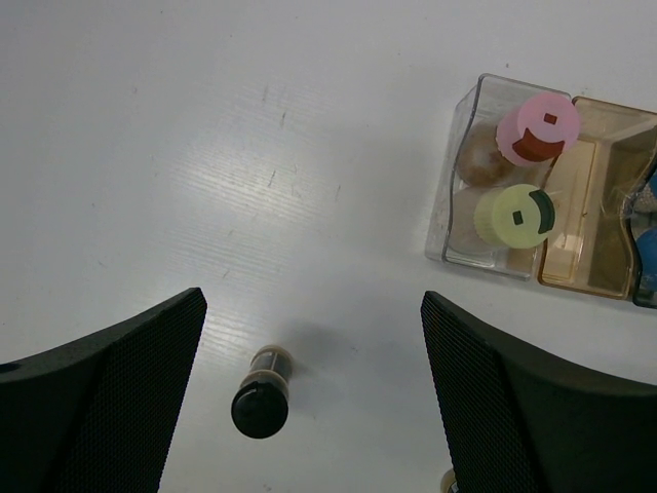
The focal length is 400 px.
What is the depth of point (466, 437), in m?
0.10
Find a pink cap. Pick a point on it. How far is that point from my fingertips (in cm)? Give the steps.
Where the fingertips would meet: at (310, 296), depth ≈ 14.9 cm
Pink cap: at (541, 128), depth ≈ 28.3 cm
Ahead = object depth - fingertip depth = 28.3 - 14.9 = 13.4 cm
Right of the fingertips ≈ 15.8 cm
Down from the fingertips ≈ -10.3 cm
Total distance = √(ahead² + right² + down²) = √(13.4² + 15.8² + (-10.3)²) = 23.1 cm
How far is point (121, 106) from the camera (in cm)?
37.5
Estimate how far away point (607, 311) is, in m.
0.40
